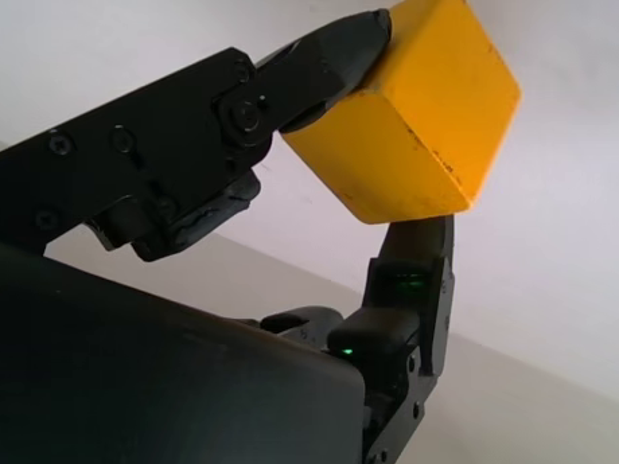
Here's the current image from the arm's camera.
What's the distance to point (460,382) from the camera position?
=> Around 706 mm.
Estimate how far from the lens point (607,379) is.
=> Around 484 mm.
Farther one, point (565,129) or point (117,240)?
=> Point (565,129).
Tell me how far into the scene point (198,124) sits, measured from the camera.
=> Around 87 mm.
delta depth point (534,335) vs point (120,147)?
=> Around 380 mm.
